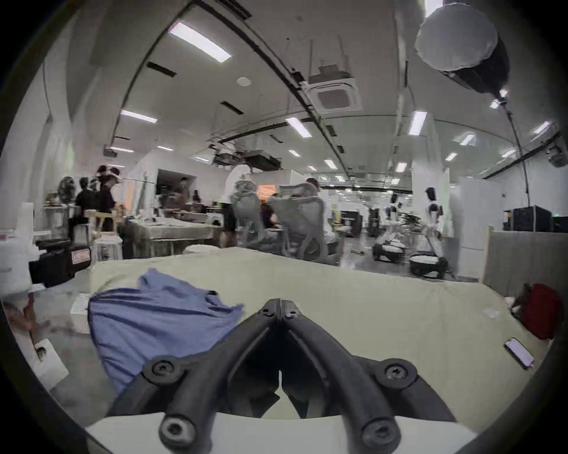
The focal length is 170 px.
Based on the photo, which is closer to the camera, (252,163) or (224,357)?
(224,357)

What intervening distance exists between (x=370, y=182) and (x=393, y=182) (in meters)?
1.07

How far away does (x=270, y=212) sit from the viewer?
6.641 feet

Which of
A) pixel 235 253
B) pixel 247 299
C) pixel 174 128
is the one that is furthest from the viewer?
pixel 174 128

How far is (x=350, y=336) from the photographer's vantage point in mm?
357

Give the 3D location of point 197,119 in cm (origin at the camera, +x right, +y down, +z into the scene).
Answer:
(-328.2, -409.6, 498.4)

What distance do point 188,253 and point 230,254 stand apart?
42.5 cm

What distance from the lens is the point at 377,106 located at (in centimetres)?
396.6

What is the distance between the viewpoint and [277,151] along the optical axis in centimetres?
735.4

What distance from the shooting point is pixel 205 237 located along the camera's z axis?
81.03 inches

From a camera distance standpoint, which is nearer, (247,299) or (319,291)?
(247,299)

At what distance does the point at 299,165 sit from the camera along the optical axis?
25.150 feet

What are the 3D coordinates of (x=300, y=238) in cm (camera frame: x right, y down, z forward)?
(13.4, 9.0, 135.5)

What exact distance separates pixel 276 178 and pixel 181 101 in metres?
4.83

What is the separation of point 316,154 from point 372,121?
3082mm

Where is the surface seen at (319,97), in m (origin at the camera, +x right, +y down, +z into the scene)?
(0.704, -2.567, 2.648)

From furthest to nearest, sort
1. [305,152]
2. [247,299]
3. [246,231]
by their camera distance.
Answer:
[305,152], [246,231], [247,299]

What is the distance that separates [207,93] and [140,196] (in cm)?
390.9

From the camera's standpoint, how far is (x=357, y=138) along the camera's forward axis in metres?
5.89

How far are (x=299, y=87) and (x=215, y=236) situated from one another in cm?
334.1

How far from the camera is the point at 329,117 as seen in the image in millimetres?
5224

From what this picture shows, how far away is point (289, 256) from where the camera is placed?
1.37 m

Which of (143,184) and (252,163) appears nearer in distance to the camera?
(143,184)
